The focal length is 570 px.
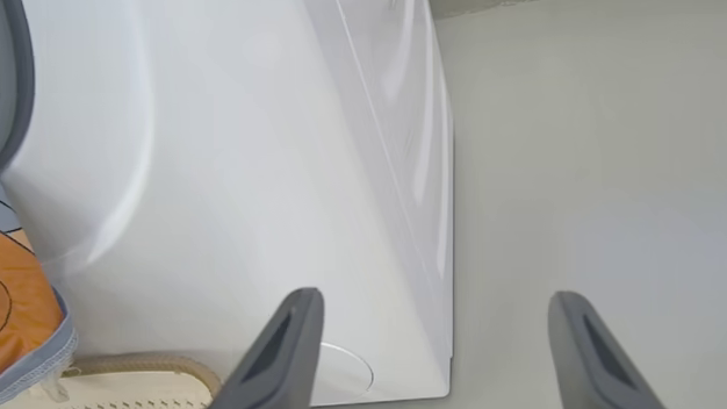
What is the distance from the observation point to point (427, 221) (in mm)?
430

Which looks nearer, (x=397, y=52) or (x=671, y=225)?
(x=397, y=52)

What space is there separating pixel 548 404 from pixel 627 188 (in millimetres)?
255

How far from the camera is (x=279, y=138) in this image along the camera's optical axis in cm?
28.9

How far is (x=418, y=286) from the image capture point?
381 mm

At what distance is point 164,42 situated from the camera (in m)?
0.26

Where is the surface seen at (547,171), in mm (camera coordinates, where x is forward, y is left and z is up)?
(624, -209, 37)

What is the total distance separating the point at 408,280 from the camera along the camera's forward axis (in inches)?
14.32

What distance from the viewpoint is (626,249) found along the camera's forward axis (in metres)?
0.52

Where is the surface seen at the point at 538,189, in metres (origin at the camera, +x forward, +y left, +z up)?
(0.608, -0.193, 0.016)

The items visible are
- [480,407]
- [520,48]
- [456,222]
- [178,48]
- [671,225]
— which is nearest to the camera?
[178,48]

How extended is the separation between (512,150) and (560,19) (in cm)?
31.0

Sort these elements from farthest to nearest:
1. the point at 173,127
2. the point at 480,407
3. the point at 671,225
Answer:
the point at 671,225
the point at 480,407
the point at 173,127

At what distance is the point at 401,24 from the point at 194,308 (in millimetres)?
255

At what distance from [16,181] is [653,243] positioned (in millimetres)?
512

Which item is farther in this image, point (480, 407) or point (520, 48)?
point (520, 48)

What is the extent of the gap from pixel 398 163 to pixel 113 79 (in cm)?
16.6

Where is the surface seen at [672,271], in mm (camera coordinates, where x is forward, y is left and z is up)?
(487, -281, -61)

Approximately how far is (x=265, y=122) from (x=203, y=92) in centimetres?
3.1

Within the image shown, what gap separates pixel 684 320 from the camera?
1.485ft

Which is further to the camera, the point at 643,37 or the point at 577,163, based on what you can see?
the point at 643,37

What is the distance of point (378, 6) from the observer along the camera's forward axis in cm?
36.5

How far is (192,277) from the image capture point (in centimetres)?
37.5
